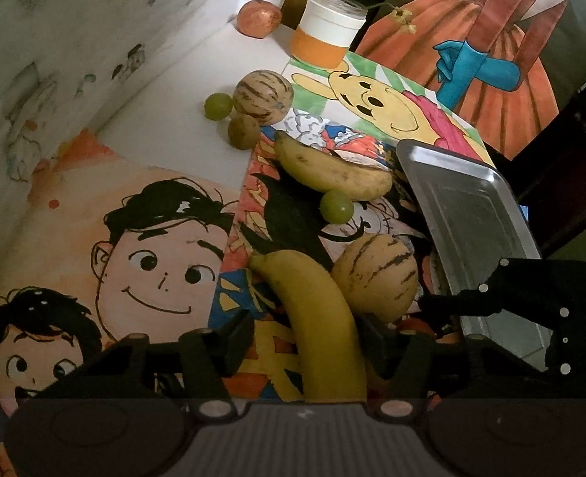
How far does the camera sit from pixel (483, 245)?
Options: 13 centimetres | 28 centimetres

28 centimetres

The orange-and-white jar at (328, 30) or the smaller striped melon at (264, 97), farther from camera?
Options: the smaller striped melon | the orange-and-white jar

the orange-and-white jar

For this image, determine the depth of the yellow banana at (320, 322).
Options: 9 centimetres | 14 centimetres

14 centimetres

Find the depth of the green grape at (336, 207).
Options: 11 centimetres | 5 centimetres | 3 centimetres | 22 centimetres

22 centimetres

Where along the depth axis is pixel (194, 213), counting from the camera?
Options: 56 centimetres | 19 centimetres | 97 centimetres | 33 centimetres

19 centimetres

distance from camera to pixel (289, 246)?
Options: 50 centimetres | 13 centimetres | 32 centimetres | 20 centimetres

20 centimetres

depth of the reddish fruit at (259, 17)
Options: 22 centimetres | 14 centimetres | 34 centimetres | 53 centimetres

34 centimetres

